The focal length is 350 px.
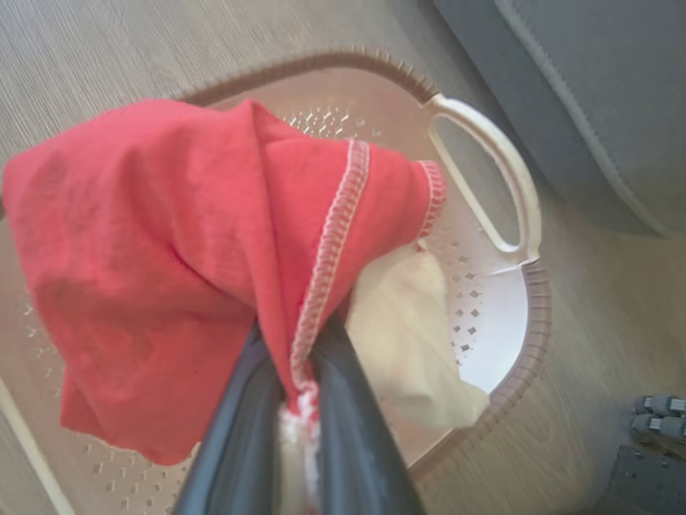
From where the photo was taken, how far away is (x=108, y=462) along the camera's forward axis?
20.2cm

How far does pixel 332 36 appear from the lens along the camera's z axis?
0.386 meters

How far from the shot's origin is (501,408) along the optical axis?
21.1 cm

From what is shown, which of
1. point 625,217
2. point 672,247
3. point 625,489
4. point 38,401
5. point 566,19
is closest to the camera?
point 38,401

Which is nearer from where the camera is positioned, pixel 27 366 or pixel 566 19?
pixel 27 366

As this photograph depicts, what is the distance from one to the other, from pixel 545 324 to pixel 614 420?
0.310 meters

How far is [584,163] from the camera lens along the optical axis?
30.3 centimetres

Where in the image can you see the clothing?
(154, 250)

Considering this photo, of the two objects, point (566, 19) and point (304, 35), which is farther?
point (304, 35)

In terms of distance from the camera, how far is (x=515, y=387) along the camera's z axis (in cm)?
21.4

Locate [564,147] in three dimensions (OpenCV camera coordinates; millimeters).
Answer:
(190, -95, 313)

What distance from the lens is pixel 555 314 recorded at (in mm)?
416

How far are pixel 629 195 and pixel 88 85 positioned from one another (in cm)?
47.9

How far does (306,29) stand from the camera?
14.82 inches

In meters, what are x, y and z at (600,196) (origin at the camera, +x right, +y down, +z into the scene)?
(0.216, -0.052, 0.309)

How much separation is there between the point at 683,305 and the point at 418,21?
493 mm

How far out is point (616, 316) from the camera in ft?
1.441

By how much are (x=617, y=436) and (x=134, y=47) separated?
665 millimetres
